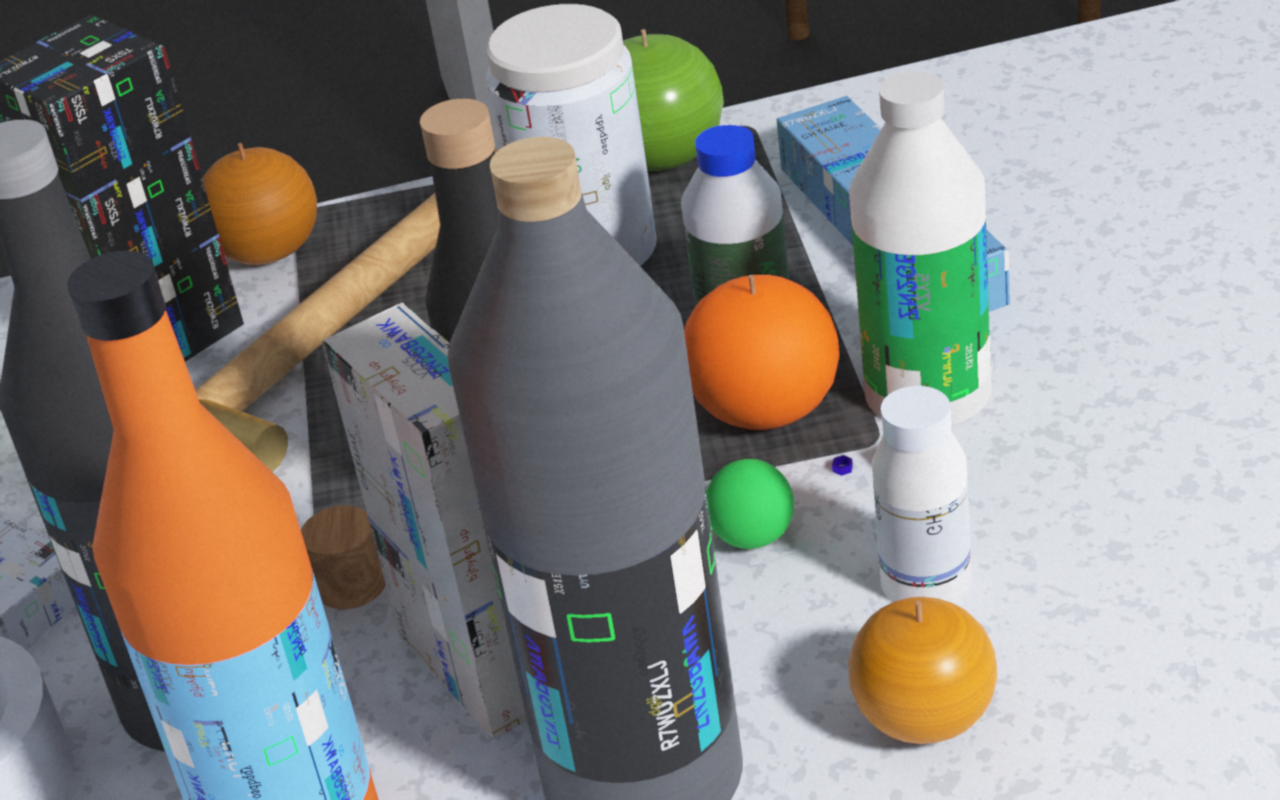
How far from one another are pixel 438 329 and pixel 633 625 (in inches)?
8.49

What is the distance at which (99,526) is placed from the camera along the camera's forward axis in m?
0.81

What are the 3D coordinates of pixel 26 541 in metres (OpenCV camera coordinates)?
(-0.304, 0.070, 1.087)

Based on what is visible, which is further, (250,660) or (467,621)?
(467,621)

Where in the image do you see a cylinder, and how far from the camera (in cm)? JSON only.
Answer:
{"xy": [343, 557], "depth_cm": 103.9}

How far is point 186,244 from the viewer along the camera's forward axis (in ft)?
3.96

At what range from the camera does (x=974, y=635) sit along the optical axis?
0.92 m

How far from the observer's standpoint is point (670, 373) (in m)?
0.80

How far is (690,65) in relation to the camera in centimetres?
129.2

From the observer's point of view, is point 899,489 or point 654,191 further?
point 654,191

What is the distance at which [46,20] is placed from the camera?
10.622 ft

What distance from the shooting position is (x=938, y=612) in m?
0.93

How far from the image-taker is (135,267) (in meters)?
0.76

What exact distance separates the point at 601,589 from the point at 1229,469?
0.38 meters

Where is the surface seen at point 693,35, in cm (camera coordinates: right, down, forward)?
(7.2, -49.1, 295.7)

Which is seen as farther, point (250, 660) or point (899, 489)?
point (899, 489)

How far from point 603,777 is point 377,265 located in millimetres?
444

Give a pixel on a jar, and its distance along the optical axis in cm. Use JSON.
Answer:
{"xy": [579, 105], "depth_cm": 116.7}

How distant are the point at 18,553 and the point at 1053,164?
24.57 inches
